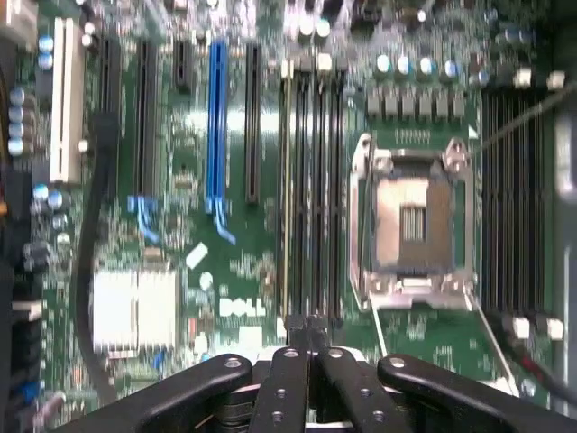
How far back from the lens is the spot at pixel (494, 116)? 0.215 m
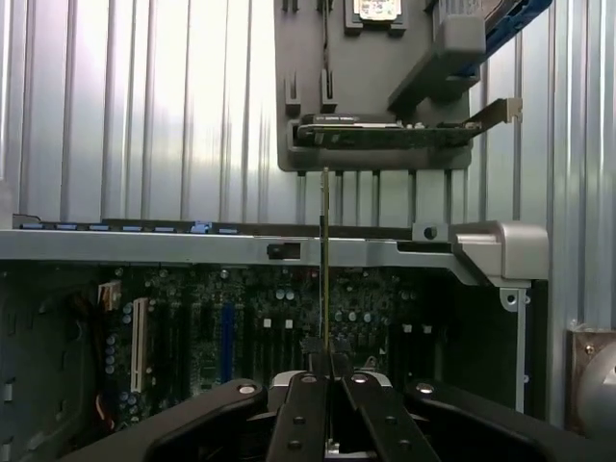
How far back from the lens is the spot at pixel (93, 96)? 0.382 m
